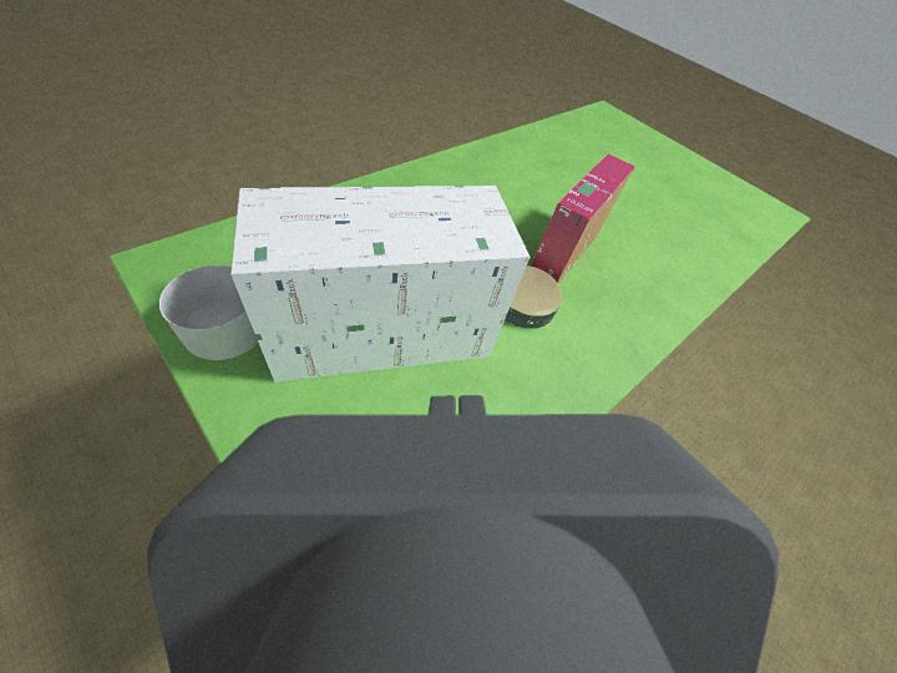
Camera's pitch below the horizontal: 53°
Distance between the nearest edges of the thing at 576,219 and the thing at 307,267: 9.4 centimetres
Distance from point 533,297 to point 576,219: 10.1 centimetres
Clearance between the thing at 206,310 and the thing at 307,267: 0.9 centimetres
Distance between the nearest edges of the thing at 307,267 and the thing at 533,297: 2.6 centimetres
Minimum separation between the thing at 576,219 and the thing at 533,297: 0.7 centimetres
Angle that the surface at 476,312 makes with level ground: 90°
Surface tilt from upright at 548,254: 0°
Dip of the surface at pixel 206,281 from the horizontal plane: 89°
